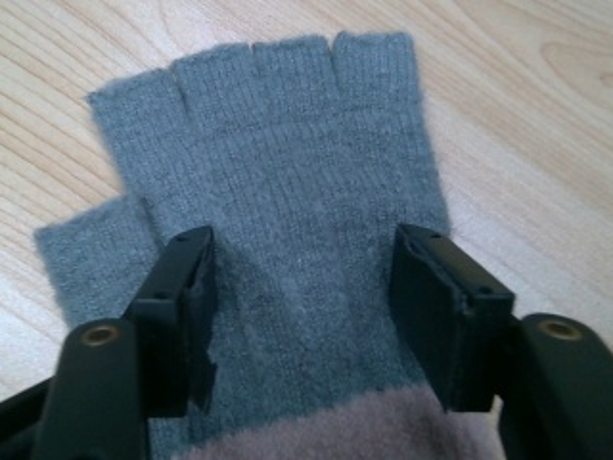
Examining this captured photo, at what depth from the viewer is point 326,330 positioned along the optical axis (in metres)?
0.094

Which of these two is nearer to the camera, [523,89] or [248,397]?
[248,397]

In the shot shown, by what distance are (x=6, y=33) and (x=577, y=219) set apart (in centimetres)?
18.3

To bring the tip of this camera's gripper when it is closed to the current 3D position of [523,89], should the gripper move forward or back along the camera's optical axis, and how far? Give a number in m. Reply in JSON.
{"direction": "forward", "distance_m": 0.022}

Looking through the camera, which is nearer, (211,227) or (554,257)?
(211,227)

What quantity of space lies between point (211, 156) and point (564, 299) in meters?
0.103

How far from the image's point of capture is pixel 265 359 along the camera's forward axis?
3.64 inches

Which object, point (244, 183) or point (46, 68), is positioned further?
point (46, 68)

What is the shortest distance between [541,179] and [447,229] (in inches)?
1.45

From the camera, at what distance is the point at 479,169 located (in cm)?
12.7

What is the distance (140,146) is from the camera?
10.9cm

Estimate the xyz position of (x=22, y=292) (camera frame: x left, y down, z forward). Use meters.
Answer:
(0.078, 0.017, 0.108)

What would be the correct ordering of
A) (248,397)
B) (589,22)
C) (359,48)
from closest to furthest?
1. (248,397)
2. (359,48)
3. (589,22)

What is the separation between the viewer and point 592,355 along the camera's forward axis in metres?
0.062

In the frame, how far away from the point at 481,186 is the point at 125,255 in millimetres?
100

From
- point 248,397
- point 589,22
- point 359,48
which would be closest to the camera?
point 248,397

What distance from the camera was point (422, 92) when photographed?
5.14 inches

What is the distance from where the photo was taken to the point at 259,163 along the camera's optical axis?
10.1 centimetres

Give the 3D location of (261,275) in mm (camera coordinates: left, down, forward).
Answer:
(11, 10, 95)

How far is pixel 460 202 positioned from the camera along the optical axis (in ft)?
0.407

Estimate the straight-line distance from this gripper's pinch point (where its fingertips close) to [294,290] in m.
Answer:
0.019

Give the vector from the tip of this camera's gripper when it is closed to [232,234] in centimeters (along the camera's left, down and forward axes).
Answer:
(1.6, -0.5, -1.6)

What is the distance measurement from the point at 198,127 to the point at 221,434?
7.3cm

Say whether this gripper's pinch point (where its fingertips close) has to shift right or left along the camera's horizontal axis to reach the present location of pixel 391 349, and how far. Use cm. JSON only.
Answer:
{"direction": "right", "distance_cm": 2.1}

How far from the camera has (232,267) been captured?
96 millimetres

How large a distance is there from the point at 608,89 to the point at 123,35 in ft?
0.500

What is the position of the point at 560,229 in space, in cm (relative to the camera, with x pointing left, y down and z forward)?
(-7.2, 0.0, 12.5)
